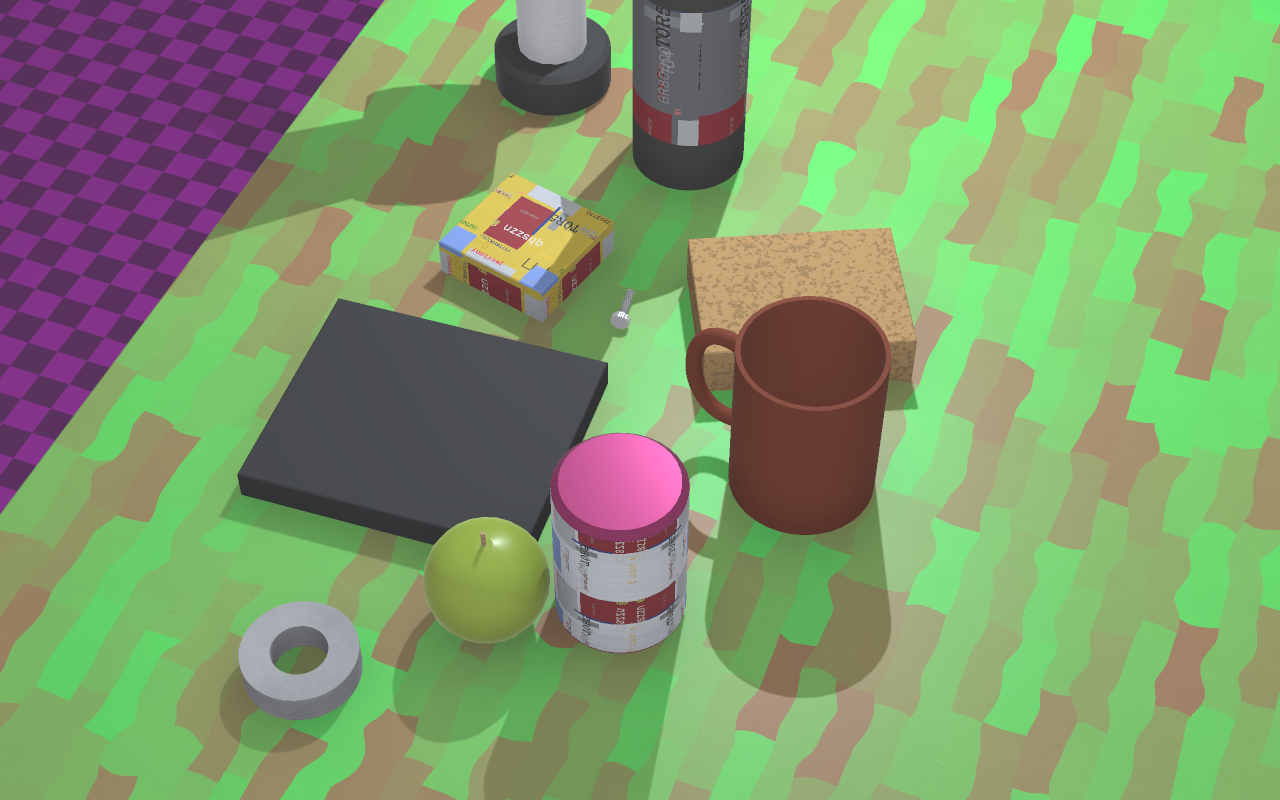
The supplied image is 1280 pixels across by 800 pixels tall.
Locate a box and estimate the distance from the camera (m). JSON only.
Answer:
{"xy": [526, 246], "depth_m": 1.361}

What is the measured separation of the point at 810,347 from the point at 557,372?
0.16 metres

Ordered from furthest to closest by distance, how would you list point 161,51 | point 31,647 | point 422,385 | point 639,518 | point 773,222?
1. point 161,51
2. point 773,222
3. point 422,385
4. point 31,647
5. point 639,518

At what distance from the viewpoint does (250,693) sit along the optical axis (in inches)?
45.71

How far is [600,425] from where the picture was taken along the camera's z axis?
129.9 centimetres

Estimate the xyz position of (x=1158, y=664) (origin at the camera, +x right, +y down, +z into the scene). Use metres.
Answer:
(0.288, 0.147, 1.184)

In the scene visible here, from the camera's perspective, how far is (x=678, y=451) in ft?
4.22

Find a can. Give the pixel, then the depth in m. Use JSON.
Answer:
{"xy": [620, 541], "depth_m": 1.107}

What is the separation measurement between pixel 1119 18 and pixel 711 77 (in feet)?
1.21

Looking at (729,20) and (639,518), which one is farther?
(729,20)

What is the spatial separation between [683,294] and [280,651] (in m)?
0.36

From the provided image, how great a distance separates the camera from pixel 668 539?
112.2 cm

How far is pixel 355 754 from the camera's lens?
114.5cm

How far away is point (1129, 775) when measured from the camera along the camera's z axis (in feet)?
3.73

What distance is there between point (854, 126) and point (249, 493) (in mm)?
503

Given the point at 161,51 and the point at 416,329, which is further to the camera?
the point at 161,51

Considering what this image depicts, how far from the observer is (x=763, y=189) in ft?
4.72

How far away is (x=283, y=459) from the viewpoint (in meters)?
1.25

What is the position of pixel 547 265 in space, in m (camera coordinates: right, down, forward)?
(-0.059, -0.085, 1.350)
